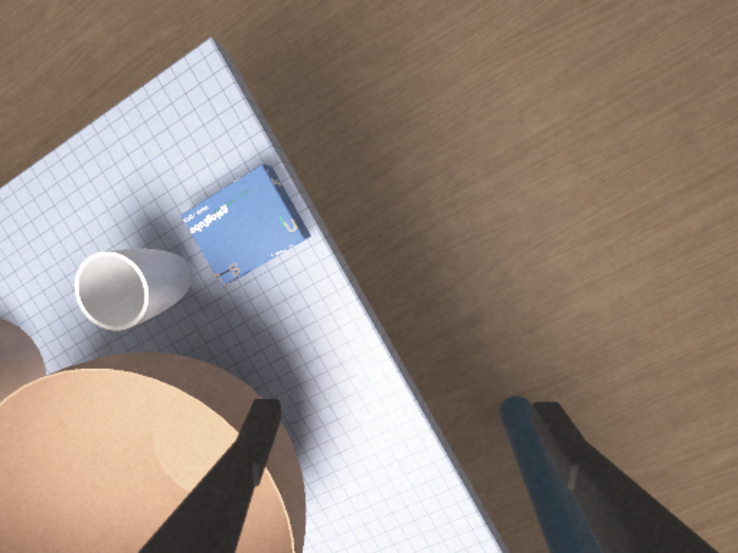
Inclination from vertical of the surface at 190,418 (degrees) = 90 degrees
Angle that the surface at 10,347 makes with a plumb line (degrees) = 0 degrees
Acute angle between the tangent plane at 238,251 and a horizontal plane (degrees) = 0 degrees
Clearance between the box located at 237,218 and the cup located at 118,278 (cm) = 2.3 cm
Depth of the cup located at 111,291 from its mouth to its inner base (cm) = 7.1 cm
